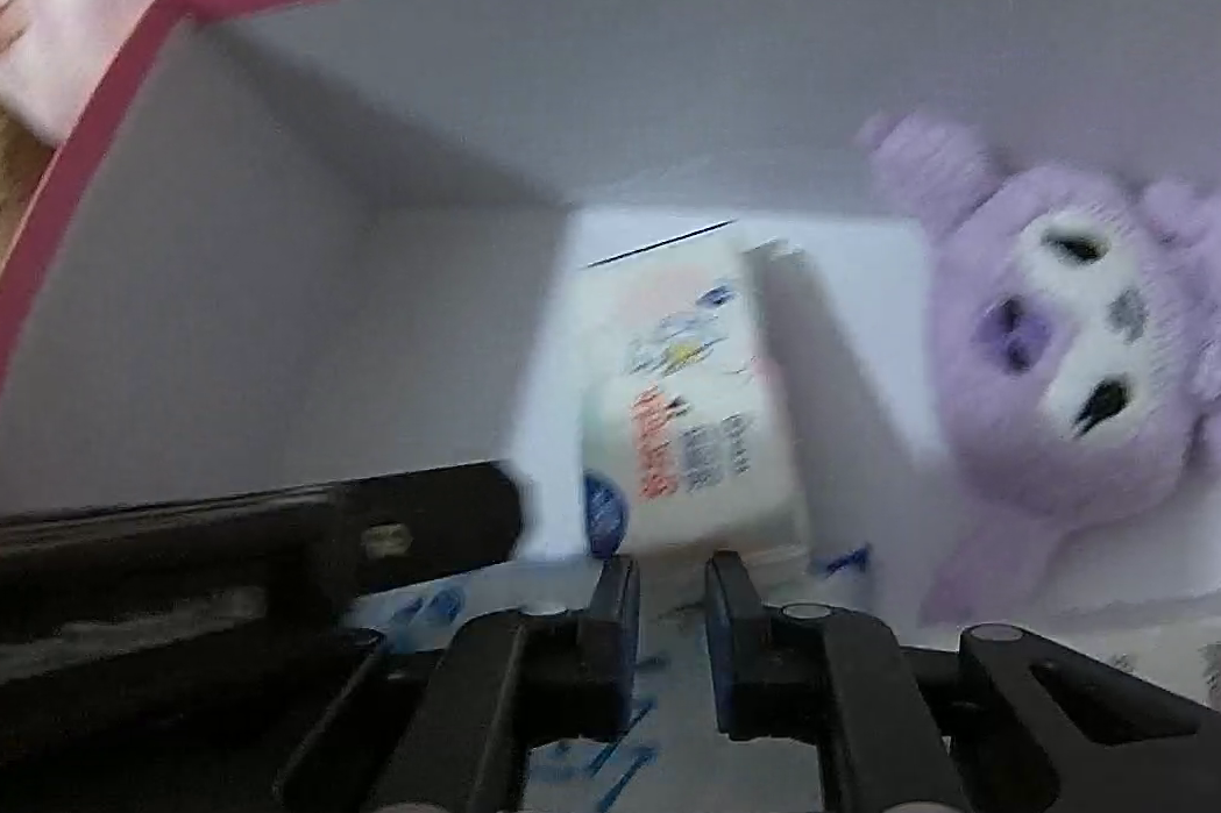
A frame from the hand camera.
<question>If I nudge the fluffy purple plush toy closer to the white printed tissue pack, which way does it travel in the photo, left or right? Format: JSON</question>
<answer>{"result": "left"}</answer>
<question>If you numbered the fluffy purple plush toy and the white printed tissue pack from right to left, which would get number 1: the white printed tissue pack or the fluffy purple plush toy? Format: JSON</question>
<answer>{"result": "the fluffy purple plush toy"}</answer>
